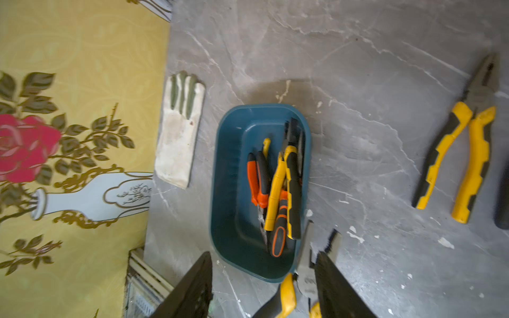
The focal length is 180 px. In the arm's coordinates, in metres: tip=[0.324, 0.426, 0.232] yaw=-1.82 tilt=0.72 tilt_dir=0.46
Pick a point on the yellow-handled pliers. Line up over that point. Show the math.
Yellow-handled pliers: pixel (470, 114)
Where the gripper would land: (329, 202)
Error right in the image: about 0.156 m
Error up in the image: about 0.107 m
Image right, in the arm's axes = (cos(yaw), sin(yaw)) = (cos(-1.82), sin(-1.82)) = (-0.247, -0.969)
Image up, in the arm's axes = (-sin(yaw), cos(yaw)) = (0.969, -0.247)
Move = error right * image right + error up * image up = 0.156 * (-0.247, -0.969) + 0.107 * (0.969, -0.247) = (0.065, -0.178) m
Target = tip + move = (0.324, 0.426) + (0.065, -0.178) = (0.389, 0.248) m
Distance to move = sqrt(0.065^2 + (-0.178)^2) = 0.189 m
Lined up before moving (within 0.02 m)? 0.189 >= 0.02, so no
